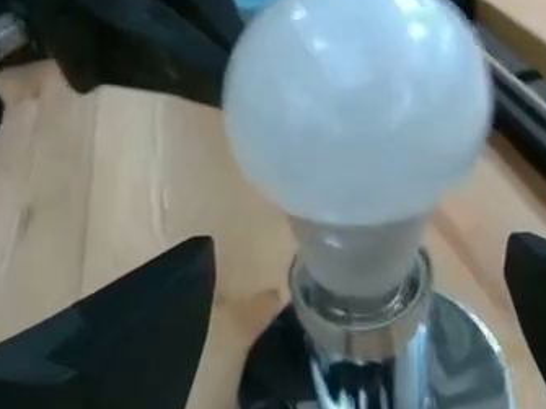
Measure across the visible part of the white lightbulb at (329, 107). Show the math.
Real span ≈ 4.9 cm
Edge pixels: (234, 51), (455, 183)
Span in the image = √((455 − 234)² + (183 − 51)²) = 257 px
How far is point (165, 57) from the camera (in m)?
0.16
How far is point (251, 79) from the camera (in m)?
0.10
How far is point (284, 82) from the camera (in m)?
0.09
